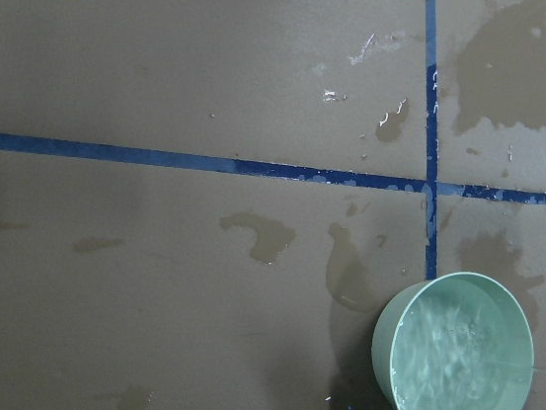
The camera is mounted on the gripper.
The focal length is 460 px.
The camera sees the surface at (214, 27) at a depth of thirty-two centimetres.
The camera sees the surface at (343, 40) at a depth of thirty-five centimetres.
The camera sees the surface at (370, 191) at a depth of thirty-five centimetres.
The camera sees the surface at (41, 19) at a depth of twenty-nine centimetres.
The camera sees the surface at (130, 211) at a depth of twenty-nine centimetres.
